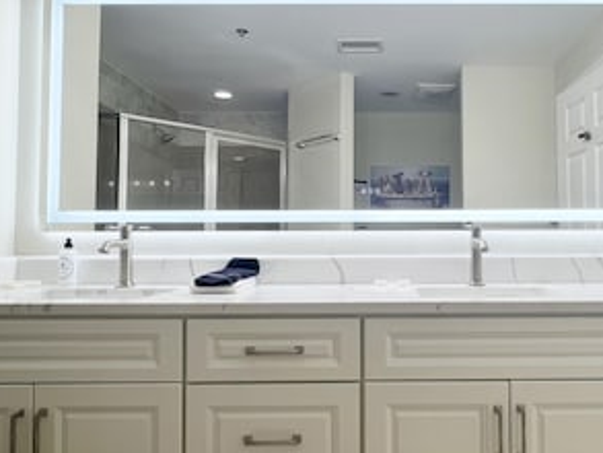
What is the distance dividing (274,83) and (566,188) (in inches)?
41.8

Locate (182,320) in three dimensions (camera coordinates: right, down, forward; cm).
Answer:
(-28, 23, 164)

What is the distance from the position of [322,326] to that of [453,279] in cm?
69

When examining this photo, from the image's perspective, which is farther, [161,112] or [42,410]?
[161,112]

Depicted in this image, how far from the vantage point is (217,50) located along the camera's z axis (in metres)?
2.30

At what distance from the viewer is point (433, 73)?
2.18m

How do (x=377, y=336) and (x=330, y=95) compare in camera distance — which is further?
(x=330, y=95)

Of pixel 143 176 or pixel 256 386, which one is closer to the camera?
pixel 256 386

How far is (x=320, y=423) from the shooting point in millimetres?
1583

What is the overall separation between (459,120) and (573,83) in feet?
1.33

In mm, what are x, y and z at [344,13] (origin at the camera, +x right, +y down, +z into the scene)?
(157, -733, 2229)

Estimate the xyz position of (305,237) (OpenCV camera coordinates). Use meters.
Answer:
(0.02, 0.04, 2.24)

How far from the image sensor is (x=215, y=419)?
1.61 meters

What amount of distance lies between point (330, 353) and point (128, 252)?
845 mm

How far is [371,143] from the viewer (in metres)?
2.20

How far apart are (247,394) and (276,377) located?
79 millimetres

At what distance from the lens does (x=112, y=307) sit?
5.38 feet

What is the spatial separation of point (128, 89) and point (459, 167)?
117 cm

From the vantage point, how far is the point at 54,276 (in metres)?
2.26

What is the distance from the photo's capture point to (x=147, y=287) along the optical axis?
7.14 ft

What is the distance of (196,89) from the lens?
7.55 feet
